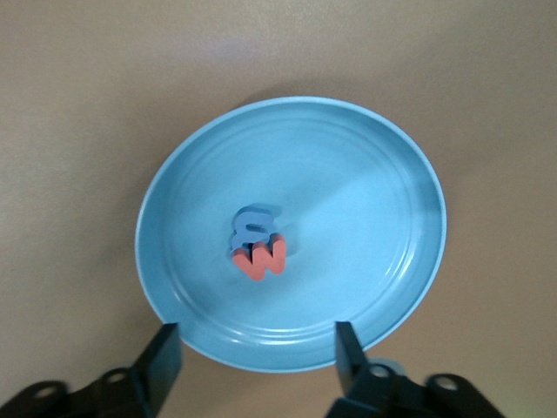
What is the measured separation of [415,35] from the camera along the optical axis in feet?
0.632

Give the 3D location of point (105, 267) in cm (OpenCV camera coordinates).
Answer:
(-12.1, 4.0, 23.3)

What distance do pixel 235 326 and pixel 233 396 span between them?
0.300 feet

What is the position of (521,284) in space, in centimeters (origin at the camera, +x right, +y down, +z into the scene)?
(20.0, 6.1, 27.7)

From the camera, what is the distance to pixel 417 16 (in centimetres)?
18.9

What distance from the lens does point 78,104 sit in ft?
0.622

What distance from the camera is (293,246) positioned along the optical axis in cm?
23.5

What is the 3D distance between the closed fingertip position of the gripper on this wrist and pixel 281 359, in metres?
0.107

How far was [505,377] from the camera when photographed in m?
0.323

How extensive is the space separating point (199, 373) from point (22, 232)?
0.170 metres

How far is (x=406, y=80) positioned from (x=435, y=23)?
0.108 feet

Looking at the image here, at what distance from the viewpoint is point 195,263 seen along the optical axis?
229mm

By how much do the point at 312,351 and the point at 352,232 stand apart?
0.324 feet

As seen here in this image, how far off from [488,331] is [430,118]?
205 mm

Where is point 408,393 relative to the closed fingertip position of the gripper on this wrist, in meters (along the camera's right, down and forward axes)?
(0.051, -0.002, -0.058)

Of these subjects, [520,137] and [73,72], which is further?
[520,137]

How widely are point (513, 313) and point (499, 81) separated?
7.84 inches

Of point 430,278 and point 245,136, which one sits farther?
point 430,278

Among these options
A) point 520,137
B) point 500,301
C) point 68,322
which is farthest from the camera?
point 500,301

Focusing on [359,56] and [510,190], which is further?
[510,190]

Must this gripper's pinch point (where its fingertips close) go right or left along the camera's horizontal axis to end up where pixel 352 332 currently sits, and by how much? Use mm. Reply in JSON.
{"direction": "right", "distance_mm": 41}

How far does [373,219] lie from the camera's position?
0.232 m

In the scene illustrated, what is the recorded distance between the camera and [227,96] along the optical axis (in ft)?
0.643

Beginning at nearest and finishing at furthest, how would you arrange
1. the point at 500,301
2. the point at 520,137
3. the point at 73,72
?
the point at 73,72 → the point at 520,137 → the point at 500,301

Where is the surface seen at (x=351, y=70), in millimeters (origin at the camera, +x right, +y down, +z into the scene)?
(42, -82, 197)

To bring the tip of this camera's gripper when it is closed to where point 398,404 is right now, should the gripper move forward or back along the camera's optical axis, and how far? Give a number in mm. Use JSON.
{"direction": "back", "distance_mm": 63}

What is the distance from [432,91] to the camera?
0.677 feet
